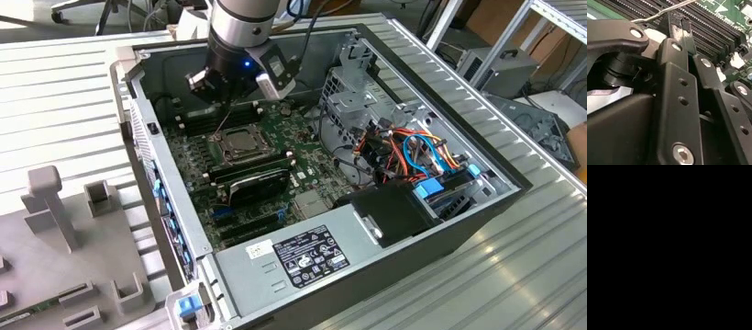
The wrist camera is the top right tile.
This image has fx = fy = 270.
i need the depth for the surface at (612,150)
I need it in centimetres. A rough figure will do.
about 7 centimetres
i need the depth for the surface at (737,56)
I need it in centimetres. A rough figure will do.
about 20 centimetres
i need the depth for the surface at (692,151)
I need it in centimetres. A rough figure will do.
about 7 centimetres
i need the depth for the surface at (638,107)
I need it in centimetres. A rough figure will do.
about 9 centimetres
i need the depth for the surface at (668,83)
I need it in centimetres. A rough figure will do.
about 10 centimetres
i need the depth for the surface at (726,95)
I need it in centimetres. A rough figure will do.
about 11 centimetres
